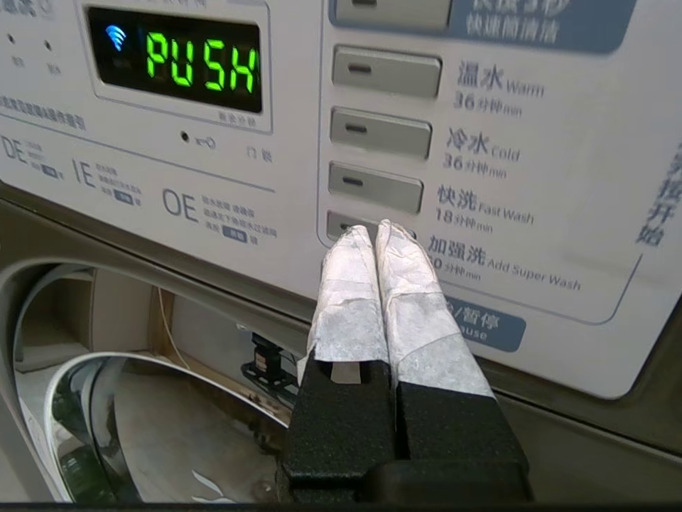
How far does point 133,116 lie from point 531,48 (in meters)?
0.14

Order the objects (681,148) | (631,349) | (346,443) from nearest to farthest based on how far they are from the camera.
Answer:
(346,443) → (681,148) → (631,349)

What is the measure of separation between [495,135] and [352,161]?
0.04 metres

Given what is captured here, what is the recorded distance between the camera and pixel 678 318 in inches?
4.89

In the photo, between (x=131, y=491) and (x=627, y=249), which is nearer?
(x=627, y=249)

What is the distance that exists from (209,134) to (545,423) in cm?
15.5

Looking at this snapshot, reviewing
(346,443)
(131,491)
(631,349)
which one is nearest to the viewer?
(346,443)

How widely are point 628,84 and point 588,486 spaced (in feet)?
0.45

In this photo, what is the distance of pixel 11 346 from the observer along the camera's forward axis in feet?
1.28

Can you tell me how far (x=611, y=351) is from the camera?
0.14 m

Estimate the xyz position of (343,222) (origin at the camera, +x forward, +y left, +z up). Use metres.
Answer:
(0.155, -0.001, 0.011)

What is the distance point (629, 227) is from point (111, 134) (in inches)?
7.36

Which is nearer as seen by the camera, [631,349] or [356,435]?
[356,435]

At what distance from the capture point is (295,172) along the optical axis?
0.15 meters

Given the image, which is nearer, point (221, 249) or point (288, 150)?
point (288, 150)

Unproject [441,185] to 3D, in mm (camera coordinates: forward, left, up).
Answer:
(135, -29, 20)

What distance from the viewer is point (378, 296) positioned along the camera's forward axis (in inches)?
4.17

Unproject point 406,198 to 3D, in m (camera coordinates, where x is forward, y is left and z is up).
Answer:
(0.141, -0.020, 0.018)

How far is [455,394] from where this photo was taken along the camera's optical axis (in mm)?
82

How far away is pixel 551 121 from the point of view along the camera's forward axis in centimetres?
11.5

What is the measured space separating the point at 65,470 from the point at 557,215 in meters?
0.50

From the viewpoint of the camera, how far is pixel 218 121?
15.9 cm

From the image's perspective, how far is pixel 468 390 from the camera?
82 mm
